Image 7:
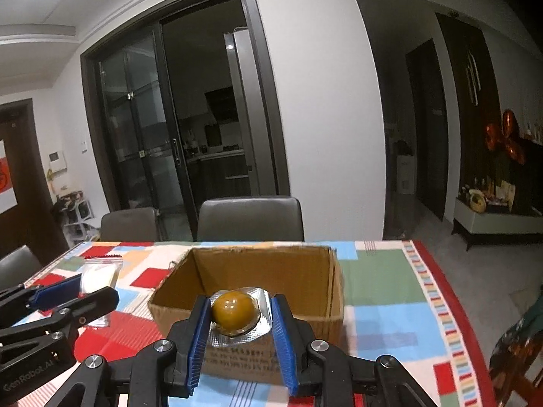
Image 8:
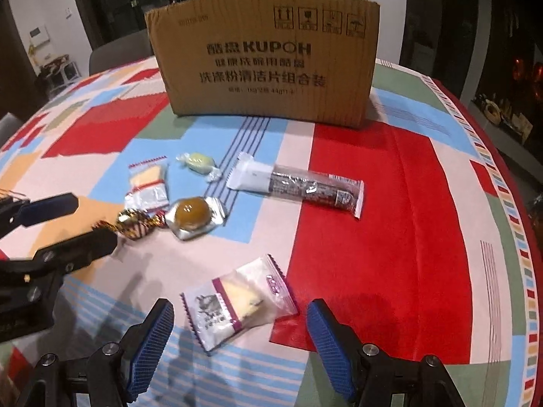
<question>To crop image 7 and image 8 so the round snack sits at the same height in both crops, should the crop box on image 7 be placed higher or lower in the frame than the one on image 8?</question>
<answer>Lower.</answer>
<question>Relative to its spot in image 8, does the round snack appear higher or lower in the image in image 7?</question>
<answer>Lower.</answer>
